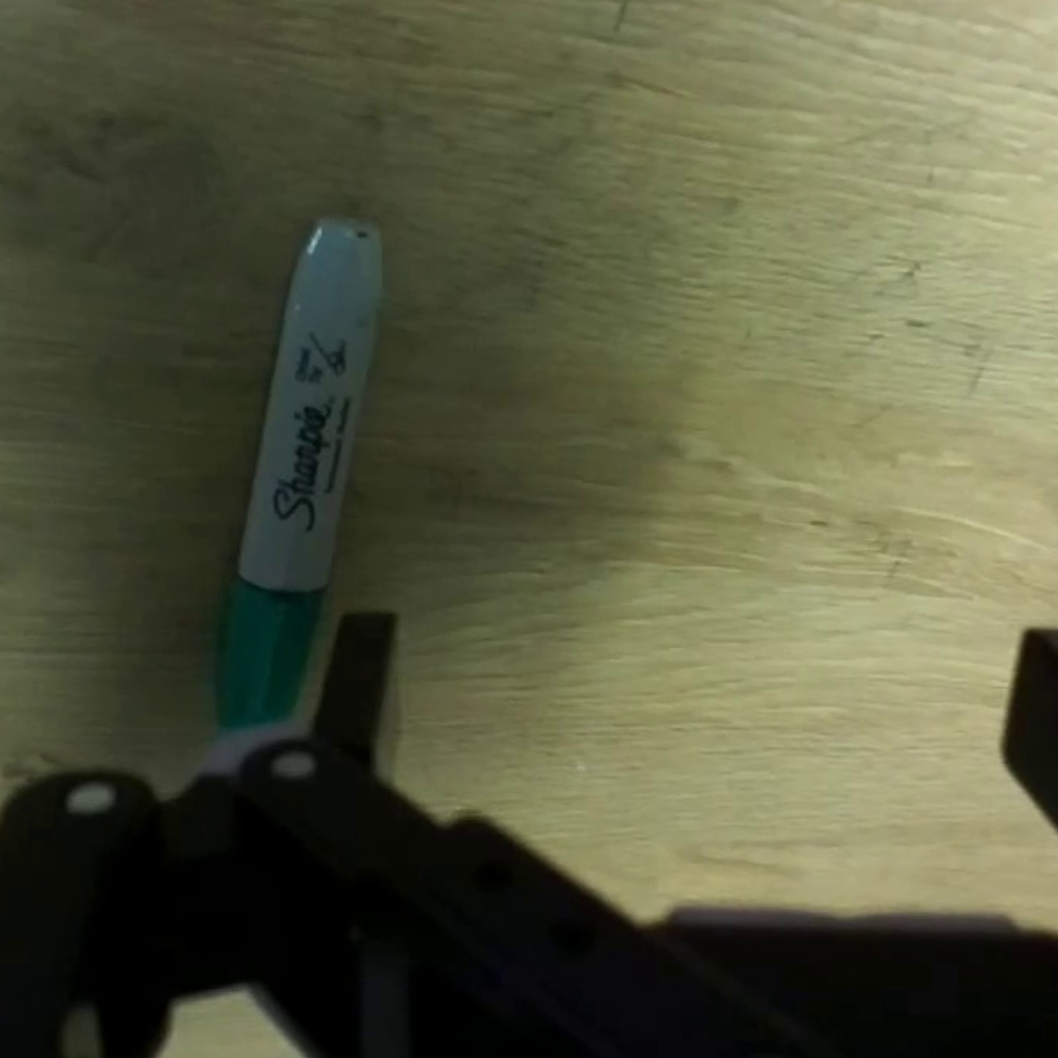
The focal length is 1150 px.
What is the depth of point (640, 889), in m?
0.392
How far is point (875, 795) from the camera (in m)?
0.401
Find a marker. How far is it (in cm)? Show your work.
Position in the image: (313, 412)
Edge pixels: (256, 469), (344, 487)
Span in the image = √((344 - 256)² + (487 - 469)²) = 90 px
Physical span ≈ 2.0 cm
Depth = focal length · physical span / span in the image = 1150 · 2.0 / 90 = 25.6 cm
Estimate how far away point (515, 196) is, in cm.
25.6
